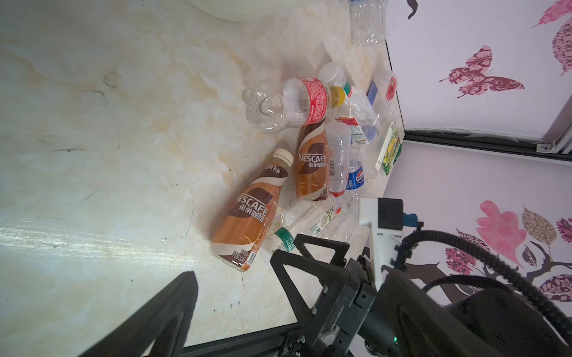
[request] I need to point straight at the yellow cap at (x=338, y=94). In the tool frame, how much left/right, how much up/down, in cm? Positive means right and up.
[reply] [+8.1, +4.6]
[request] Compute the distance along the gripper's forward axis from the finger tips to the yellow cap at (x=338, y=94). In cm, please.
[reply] 26.5
